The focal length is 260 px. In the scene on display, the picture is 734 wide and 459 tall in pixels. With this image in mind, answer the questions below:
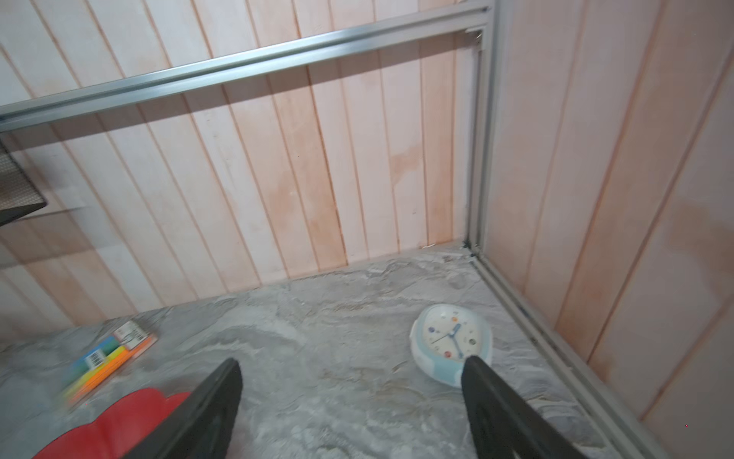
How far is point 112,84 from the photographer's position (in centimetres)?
37.9

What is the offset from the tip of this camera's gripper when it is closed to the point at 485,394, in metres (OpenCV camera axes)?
(0.042, -0.001, -0.014)

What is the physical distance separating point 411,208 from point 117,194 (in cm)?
55.5

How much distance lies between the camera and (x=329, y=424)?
0.318 m

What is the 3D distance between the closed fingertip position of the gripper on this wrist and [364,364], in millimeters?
309

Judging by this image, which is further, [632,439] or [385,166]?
[385,166]

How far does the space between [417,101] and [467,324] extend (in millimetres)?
341

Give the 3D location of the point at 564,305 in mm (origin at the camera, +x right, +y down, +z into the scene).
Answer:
(300, 105, 364)

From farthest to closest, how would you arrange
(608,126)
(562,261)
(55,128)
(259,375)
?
(55,128) → (259,375) → (562,261) → (608,126)

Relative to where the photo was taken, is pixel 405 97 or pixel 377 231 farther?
pixel 377 231

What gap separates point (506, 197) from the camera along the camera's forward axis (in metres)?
0.449

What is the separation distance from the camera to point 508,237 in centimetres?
46.1

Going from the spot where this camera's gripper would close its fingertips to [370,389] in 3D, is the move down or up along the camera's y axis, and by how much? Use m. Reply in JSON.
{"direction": "down", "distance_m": 0.152}

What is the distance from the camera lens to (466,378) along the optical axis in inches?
3.75

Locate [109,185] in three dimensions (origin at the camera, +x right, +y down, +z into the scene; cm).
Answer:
(-44.1, -6.9, 46.5)

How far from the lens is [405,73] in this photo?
423mm

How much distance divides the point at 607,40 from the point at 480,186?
0.254 metres

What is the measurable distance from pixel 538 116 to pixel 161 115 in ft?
1.886

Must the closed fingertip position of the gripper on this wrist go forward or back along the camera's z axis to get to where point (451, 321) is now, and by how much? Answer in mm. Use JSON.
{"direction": "forward", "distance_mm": 267}

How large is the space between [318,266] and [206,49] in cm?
40.1

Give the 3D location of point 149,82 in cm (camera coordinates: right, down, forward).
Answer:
(-30.0, -19.9, 37.9)

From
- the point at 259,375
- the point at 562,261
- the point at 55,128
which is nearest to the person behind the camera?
the point at 562,261

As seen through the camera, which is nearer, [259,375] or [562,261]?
[562,261]

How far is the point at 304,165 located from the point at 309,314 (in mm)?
255

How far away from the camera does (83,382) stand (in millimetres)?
424

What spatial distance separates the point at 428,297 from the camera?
450 mm

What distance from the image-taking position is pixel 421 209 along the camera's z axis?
527mm
